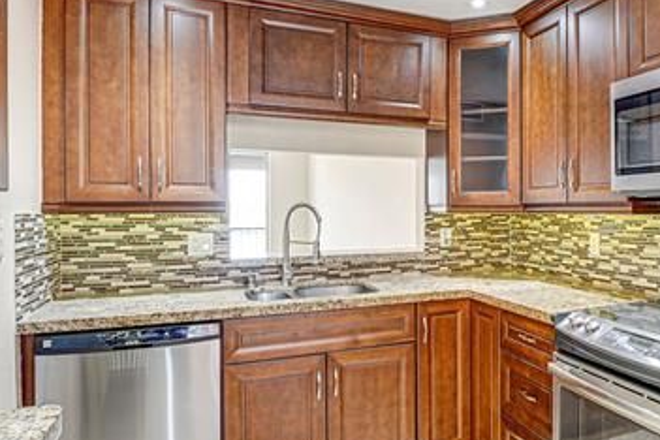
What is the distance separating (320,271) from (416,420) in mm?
949

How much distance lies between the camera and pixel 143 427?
2.53 m

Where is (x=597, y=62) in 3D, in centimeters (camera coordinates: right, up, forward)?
(119, 70, 231)

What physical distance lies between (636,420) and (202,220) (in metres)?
2.26

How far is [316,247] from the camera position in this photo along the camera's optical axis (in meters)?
3.13

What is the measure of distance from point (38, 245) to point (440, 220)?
197 cm

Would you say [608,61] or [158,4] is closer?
[608,61]

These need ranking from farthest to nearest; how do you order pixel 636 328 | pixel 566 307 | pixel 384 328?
1. pixel 384 328
2. pixel 566 307
3. pixel 636 328

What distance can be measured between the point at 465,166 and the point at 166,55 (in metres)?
1.57

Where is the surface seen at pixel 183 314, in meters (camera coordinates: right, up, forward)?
(-0.55, -0.39, 2.54)

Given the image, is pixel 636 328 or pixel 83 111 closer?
pixel 636 328

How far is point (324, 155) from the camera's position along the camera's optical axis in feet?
10.3

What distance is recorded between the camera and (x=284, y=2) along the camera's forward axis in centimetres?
296

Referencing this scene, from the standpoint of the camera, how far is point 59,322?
2457 mm

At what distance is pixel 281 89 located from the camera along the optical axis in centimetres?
299

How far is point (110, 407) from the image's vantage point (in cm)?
250

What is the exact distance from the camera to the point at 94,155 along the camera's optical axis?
111 inches

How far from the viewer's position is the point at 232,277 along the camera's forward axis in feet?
10.4

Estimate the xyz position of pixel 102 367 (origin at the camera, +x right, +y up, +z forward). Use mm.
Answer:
(-823, -571, 2492)

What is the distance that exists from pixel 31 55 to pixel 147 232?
899 millimetres

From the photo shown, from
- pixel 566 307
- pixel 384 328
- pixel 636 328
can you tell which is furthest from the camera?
pixel 384 328

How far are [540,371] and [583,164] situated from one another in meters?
0.94

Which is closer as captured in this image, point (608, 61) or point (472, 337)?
point (608, 61)
